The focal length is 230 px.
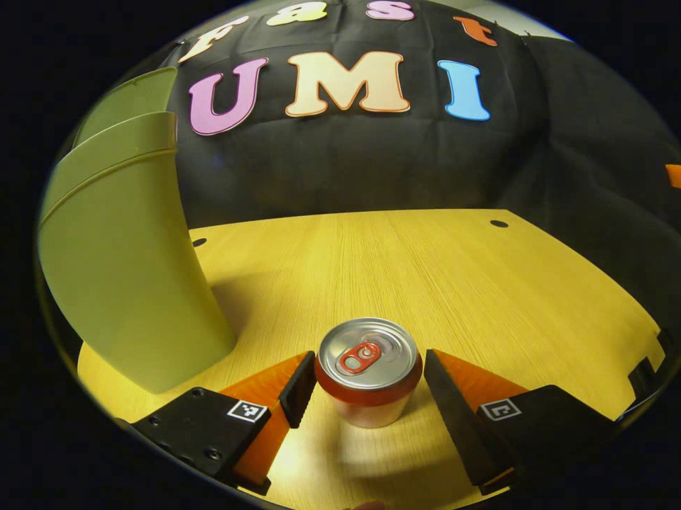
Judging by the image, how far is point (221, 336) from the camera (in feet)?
0.718

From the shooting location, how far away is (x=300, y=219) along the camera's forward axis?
0.617 m

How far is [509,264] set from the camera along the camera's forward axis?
33.4 centimetres

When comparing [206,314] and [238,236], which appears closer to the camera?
[206,314]

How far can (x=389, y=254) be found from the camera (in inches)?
16.02

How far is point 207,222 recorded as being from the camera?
2.162 ft

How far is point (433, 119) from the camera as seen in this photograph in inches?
19.17

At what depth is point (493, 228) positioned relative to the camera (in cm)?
47.9

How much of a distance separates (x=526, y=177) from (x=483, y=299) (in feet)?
1.993

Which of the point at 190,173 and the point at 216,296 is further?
the point at 190,173

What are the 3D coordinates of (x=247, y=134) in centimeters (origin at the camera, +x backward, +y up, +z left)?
(-52.1, 39.0, 28.2)

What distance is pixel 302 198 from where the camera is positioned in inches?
25.05

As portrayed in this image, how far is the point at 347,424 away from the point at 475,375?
13.4cm

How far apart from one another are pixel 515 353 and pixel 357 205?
58.1 centimetres

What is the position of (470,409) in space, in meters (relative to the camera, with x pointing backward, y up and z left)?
(-0.061, -0.075, -0.052)

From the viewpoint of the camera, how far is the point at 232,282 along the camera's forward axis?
0.358m

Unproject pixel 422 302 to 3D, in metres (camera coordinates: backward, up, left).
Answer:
(-0.283, -0.075, -0.110)

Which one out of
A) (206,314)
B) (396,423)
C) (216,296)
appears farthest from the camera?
(216,296)

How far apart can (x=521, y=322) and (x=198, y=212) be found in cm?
88.2

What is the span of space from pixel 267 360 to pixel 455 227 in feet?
1.668

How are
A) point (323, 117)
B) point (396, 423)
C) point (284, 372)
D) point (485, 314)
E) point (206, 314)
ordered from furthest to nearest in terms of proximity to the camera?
point (323, 117) > point (485, 314) > point (206, 314) > point (396, 423) > point (284, 372)

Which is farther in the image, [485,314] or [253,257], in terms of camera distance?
[253,257]

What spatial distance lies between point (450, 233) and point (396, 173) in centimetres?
26.2
